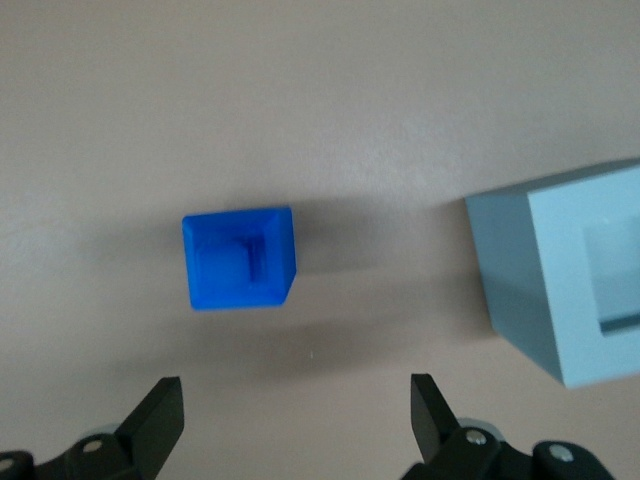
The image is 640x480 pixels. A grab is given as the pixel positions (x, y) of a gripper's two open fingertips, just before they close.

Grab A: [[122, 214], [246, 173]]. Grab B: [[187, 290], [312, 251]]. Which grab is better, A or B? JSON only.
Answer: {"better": "B", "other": "slips"}

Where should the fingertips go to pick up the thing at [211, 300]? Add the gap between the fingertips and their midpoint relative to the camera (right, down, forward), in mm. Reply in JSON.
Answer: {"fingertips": [[183, 259], [309, 249]], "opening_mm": 67, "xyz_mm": [-41, 7, 201]}

